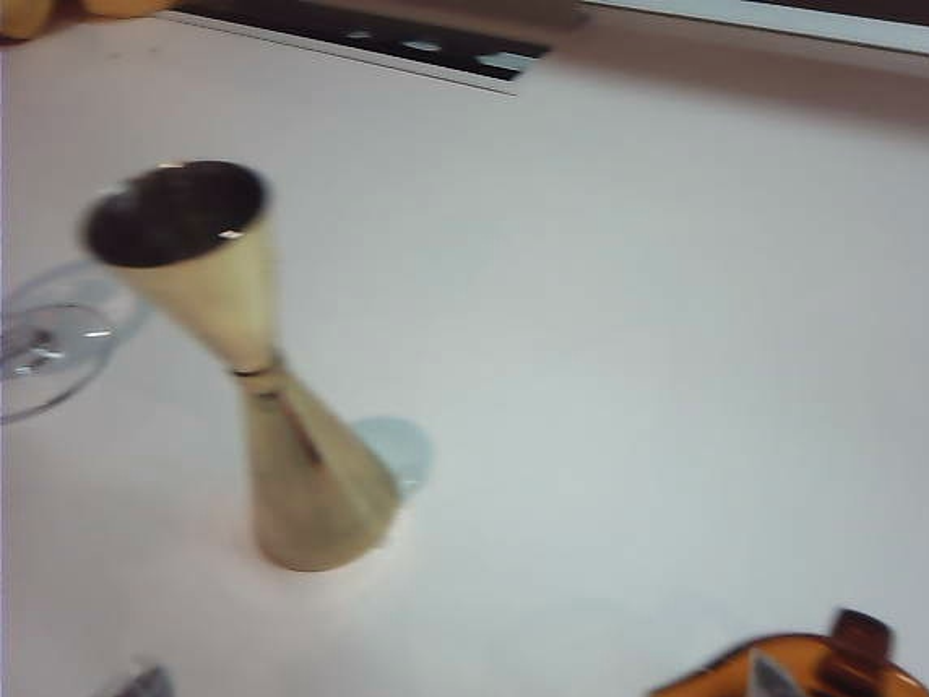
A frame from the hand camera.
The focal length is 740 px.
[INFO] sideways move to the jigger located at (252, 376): 2.8 inches left
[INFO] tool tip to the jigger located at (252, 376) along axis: 4.5 inches
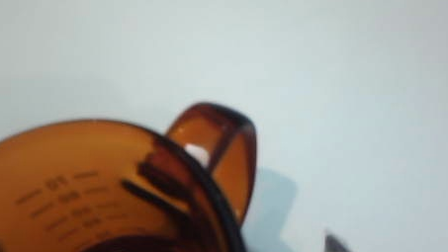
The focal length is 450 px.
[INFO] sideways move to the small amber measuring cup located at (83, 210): 0.7 inches left
